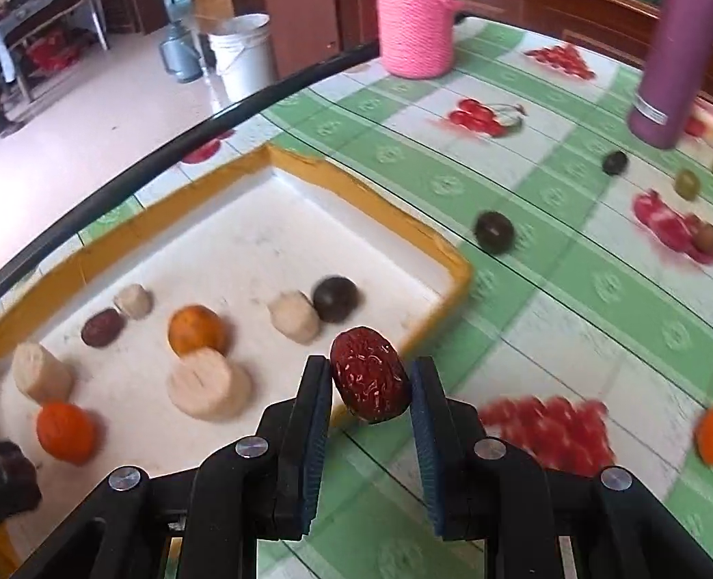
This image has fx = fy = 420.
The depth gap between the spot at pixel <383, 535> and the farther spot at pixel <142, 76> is 2031 mm.
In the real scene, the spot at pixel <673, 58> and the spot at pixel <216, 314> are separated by 422 mm, point to point.
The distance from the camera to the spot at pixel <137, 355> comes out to 230 mm.
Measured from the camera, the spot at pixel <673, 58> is 248 mm away.
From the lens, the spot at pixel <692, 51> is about 230 mm away.
